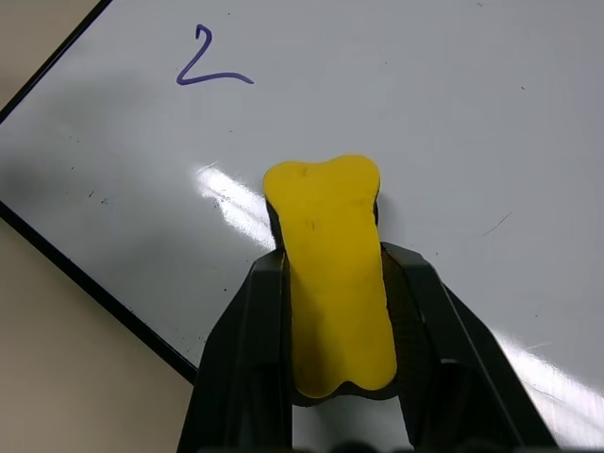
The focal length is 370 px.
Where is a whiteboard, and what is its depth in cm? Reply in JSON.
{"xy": [135, 167], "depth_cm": 14.4}
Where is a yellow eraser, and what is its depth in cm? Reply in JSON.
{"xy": [322, 202], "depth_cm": 10.6}
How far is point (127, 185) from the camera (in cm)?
14.1
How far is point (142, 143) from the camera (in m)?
0.147
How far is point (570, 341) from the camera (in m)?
0.104
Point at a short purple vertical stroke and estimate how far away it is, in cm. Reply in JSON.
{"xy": [181, 80], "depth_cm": 15.7}
